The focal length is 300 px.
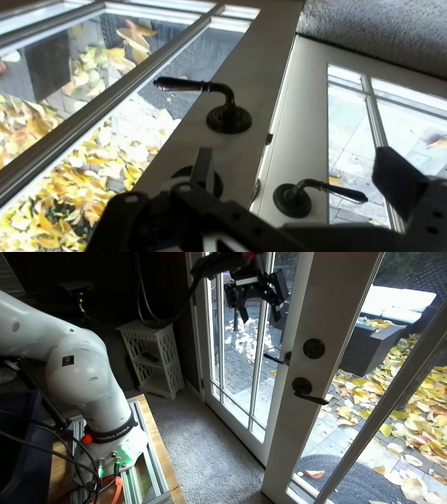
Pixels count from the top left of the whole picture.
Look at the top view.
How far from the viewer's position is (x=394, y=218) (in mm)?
542

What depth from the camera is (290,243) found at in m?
0.076

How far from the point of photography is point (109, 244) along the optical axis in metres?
0.089

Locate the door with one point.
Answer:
(257, 80)

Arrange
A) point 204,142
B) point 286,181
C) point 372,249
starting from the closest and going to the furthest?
1. point 372,249
2. point 204,142
3. point 286,181

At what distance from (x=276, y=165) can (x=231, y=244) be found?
49.2 cm

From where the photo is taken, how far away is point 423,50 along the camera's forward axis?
111.9cm

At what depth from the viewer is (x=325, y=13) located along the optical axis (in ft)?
3.807

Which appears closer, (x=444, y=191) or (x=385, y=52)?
(x=444, y=191)

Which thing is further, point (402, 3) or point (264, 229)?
point (402, 3)

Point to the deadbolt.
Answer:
(219, 184)

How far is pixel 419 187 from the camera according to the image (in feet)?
0.394

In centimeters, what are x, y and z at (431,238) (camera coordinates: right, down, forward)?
(5.6, 3.0, 7.8)

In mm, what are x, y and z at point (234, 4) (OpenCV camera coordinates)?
(40, -446, 1096)

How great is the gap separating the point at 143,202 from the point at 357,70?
1.077 metres

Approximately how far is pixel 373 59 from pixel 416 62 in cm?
17.7

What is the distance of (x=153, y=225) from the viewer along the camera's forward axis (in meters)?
0.113

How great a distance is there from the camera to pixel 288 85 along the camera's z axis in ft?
2.775

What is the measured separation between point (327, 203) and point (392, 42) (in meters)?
0.914
